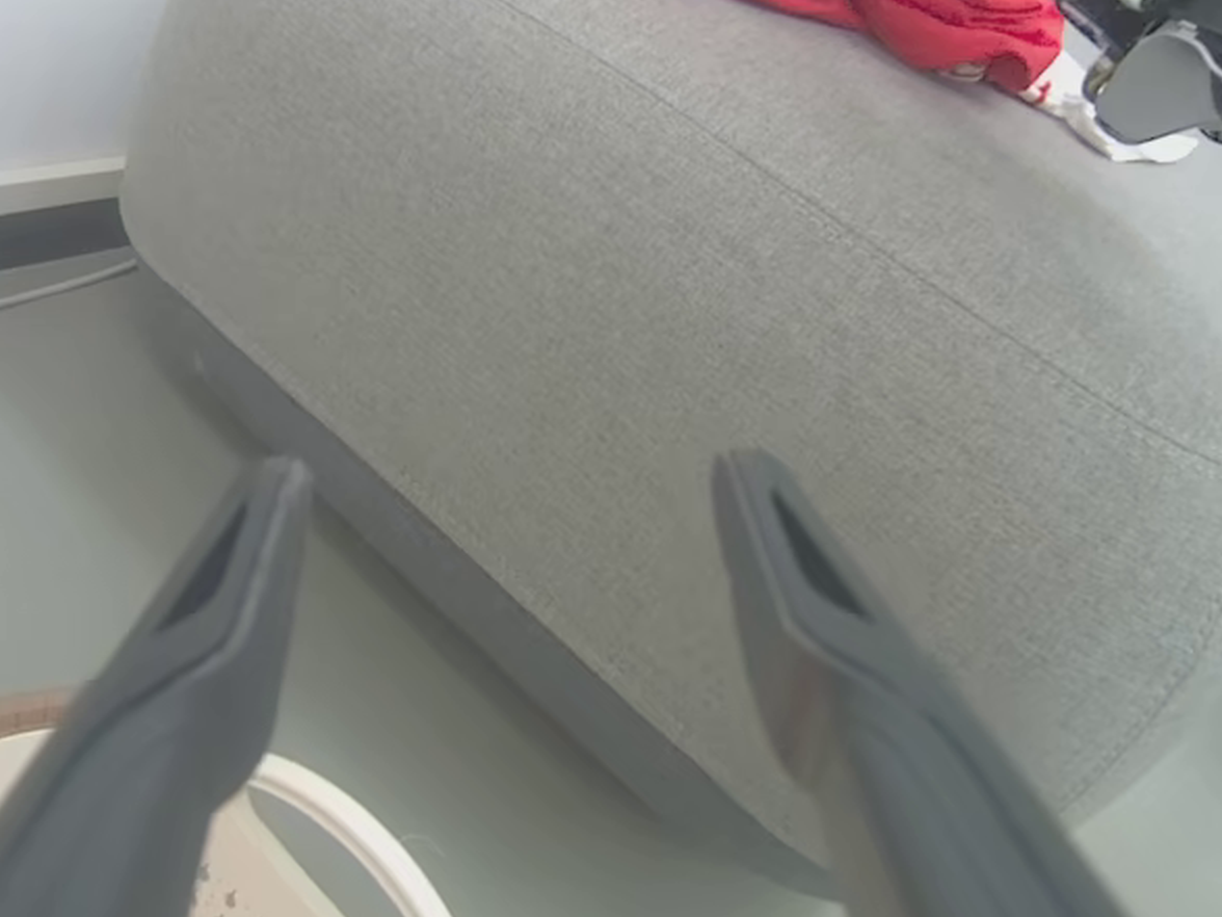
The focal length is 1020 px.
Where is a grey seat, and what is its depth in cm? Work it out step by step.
Pixel: (570, 221)
Opposite edges: (538, 699), (848, 33)
Apparent span = √((848 − 538)² + (699 − 33)²) = 735 px
Actual span ≈ 30.9 cm
Distance = focal length × actual span ÷ apparent span = 1020 × 30.9 ÷ 735 = 42.9 cm
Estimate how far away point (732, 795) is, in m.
0.404
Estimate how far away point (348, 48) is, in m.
0.437
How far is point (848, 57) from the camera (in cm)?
40.8
